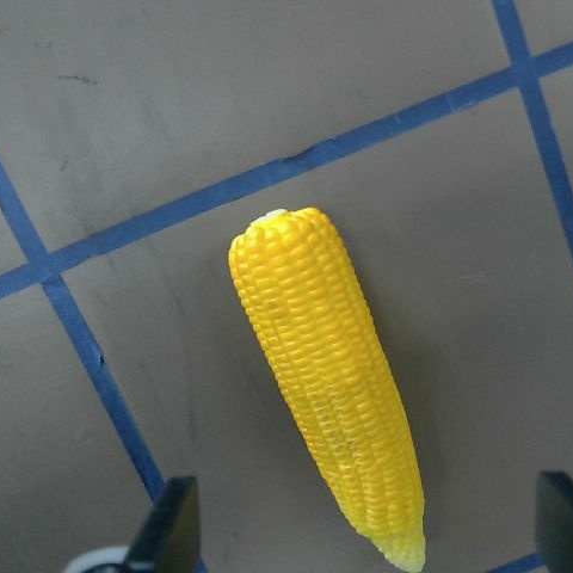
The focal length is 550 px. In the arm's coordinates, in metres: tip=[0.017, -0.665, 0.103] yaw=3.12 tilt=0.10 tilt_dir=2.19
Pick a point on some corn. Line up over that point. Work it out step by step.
Corn: pixel (324, 383)
Where the gripper would land: (339, 397)
Gap right in the image ≈ -0.006 m
Gap up in the image ≈ 0.006 m
Image right, in the arm's axes = (cos(yaw), sin(yaw)) = (cos(3.12), sin(3.12)) = (-1.000, 0.022)
Image up, in the arm's axes = (-sin(yaw), cos(yaw)) = (-0.022, -1.000)
Move = gap right * image right + gap up * image up = -0.006 * (-1.000, 0.022) + 0.006 * (-0.022, -1.000) = (0.006, -0.006) m
Goal = tip + move = (0.017, -0.665) + (0.006, -0.006) = (0.023, -0.671) m
Distance to move = sqrt(0.006^2 + (-0.006)^2) = 0.008 m
Lined up to begin with (within 0.02 m)? 0.008 < 0.02, so yes
